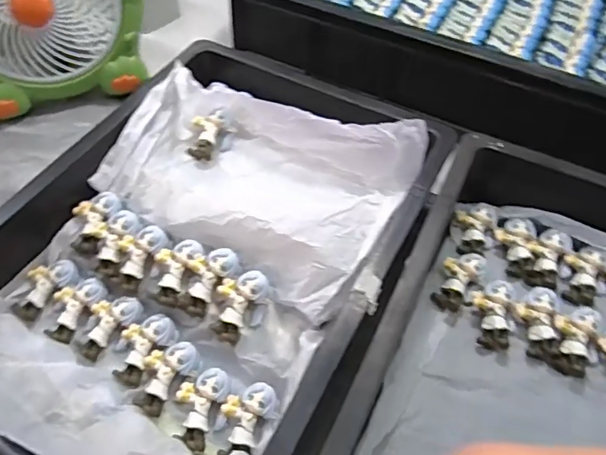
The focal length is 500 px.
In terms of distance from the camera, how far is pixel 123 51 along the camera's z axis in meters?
0.593

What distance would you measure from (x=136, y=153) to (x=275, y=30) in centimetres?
27.1

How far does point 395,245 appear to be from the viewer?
0.421 m

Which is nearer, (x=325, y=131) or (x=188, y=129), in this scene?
(x=325, y=131)

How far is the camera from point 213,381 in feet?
1.293

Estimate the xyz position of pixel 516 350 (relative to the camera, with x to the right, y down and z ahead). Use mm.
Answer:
(187, 109, 460)

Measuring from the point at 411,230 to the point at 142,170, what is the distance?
0.841ft

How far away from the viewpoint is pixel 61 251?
1.505 feet

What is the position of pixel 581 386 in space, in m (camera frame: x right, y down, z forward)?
(0.232, 0.133, 0.440)

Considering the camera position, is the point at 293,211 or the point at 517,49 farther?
the point at 517,49

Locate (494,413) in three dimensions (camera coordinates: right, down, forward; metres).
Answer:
(0.155, 0.152, 0.424)

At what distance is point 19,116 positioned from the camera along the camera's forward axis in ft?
1.971

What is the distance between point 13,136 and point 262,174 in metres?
0.355

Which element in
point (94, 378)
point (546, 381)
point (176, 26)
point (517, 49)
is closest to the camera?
point (94, 378)

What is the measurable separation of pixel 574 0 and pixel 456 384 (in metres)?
0.581

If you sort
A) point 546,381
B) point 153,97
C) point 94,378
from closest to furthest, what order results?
1. point 94,378
2. point 546,381
3. point 153,97

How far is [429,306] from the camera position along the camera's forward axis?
47.6 centimetres

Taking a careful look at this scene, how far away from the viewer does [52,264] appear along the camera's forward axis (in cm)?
45.4

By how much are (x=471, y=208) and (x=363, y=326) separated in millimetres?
222

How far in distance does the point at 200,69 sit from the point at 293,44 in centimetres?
14.3

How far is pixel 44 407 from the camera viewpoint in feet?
1.222

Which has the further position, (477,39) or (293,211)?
(477,39)

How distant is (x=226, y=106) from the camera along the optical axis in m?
0.510
